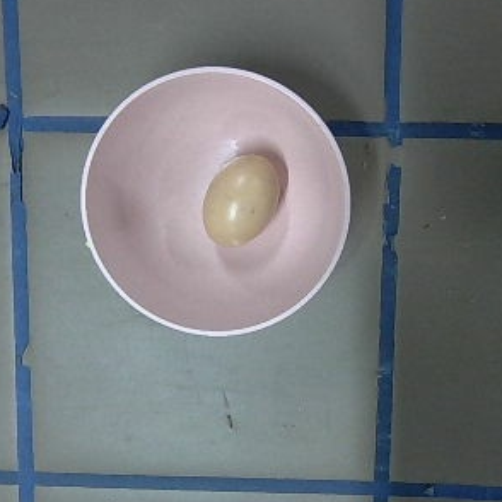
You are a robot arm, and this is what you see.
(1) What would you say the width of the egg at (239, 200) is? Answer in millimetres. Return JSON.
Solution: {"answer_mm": 45}
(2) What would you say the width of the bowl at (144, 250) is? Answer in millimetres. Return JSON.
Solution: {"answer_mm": 150}
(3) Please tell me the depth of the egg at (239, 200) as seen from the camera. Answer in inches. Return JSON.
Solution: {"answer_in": 18.4}
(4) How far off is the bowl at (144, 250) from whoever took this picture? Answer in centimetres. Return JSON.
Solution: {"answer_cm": 48.0}
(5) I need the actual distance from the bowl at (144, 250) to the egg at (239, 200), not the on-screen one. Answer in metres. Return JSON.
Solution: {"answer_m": 0.067}
